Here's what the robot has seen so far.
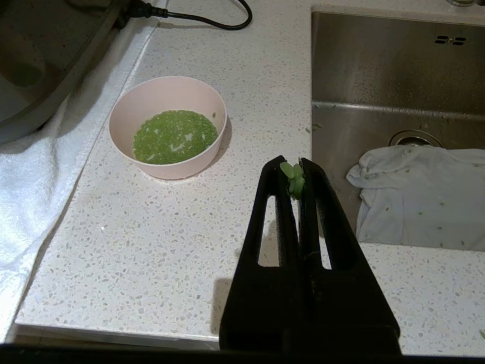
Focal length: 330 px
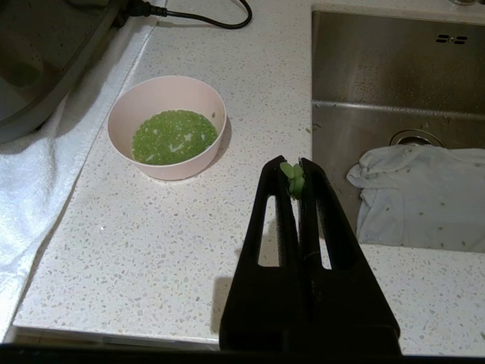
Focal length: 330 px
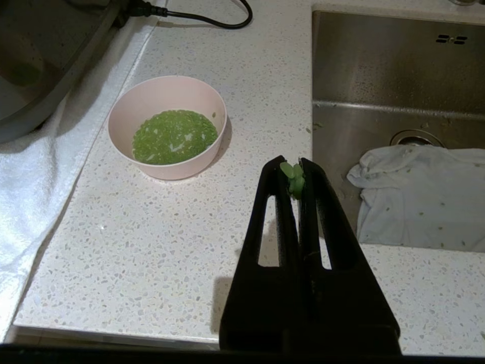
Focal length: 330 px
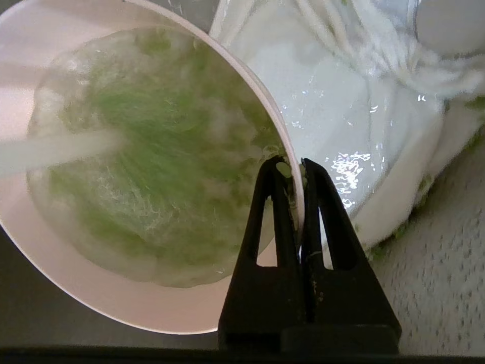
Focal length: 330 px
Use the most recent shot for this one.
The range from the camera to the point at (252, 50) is 30.1 centimetres.
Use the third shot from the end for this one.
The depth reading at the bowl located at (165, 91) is 36.7 centimetres.
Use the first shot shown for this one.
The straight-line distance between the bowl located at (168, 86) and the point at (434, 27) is 43.0 centimetres.
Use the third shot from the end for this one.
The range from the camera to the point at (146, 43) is 44.4 centimetres.
